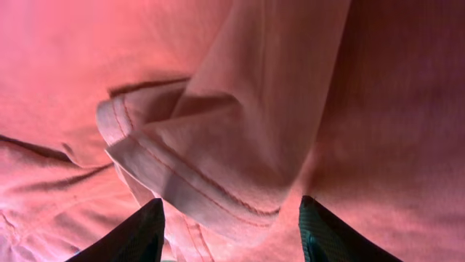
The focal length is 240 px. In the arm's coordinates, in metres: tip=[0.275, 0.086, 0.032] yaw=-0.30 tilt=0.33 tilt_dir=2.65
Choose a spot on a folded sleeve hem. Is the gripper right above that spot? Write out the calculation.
Folded sleeve hem: at (196, 181)
Where the gripper would land: (230, 216)
Gap right in the picture ≈ -0.016 m
Gap up in the picture ≈ 0.011 m
Picture right, in the arm's axes = (cos(yaw), sin(yaw)) = (cos(-0.30), sin(-0.30)) = (0.955, -0.296)
Picture up, in the arm's axes = (-sin(yaw), cos(yaw)) = (0.296, 0.955)
Move = gap right × picture right + gap up × picture up = -0.016 × (0.955, -0.296) + 0.011 × (0.296, 0.955) = (-0.012, 0.015) m
Target = tip + move = (0.275, 0.086) + (-0.012, 0.015) = (0.263, 0.101) m
Distance to move = √((-0.012)² + 0.015²) = 0.019 m
Lined up (within 0.02 m)? 0.019 < 0.02, so yes
